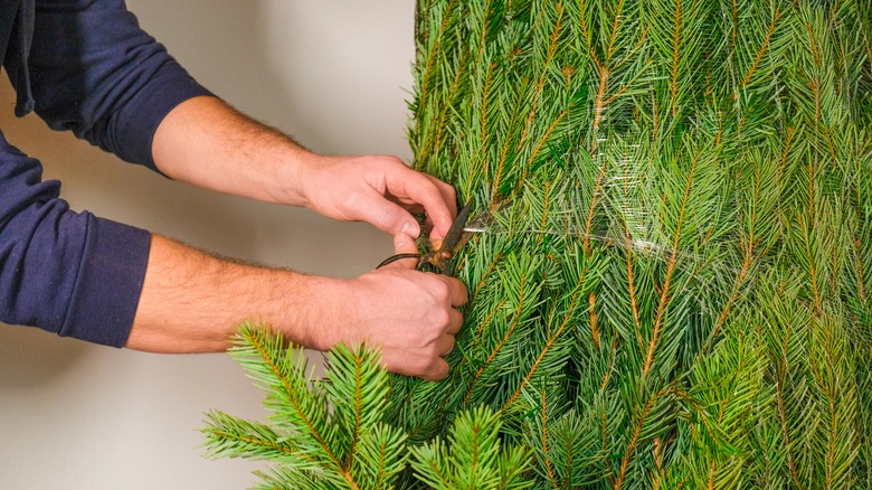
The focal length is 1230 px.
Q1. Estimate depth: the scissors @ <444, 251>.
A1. Looking through the camera, the scissors @ <444, 251> is about 45 in away.

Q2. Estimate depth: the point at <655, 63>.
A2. Looking through the camera, the point at <655, 63> is about 42 in away.

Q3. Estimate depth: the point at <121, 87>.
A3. Looking through the camera, the point at <121, 87> is about 61 in away.

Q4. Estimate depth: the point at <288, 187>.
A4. Looking through the camera, the point at <288, 187> is about 57 in away.

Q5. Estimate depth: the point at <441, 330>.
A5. Looking through the camera, the point at <441, 330> is about 43 in away.

